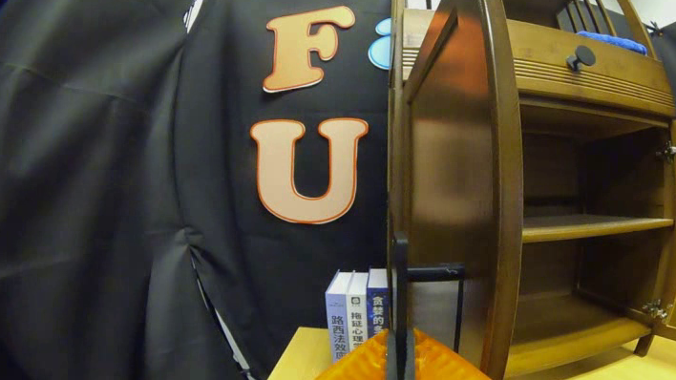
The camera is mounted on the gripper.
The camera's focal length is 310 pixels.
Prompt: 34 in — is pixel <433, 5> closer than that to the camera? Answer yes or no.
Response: Yes

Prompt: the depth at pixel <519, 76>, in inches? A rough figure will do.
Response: 14

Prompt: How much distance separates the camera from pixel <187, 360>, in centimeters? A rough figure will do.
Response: 65

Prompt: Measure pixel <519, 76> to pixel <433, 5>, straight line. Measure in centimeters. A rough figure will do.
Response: 25

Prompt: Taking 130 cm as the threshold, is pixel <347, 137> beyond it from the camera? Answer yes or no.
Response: No

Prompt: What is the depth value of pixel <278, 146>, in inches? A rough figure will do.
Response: 32

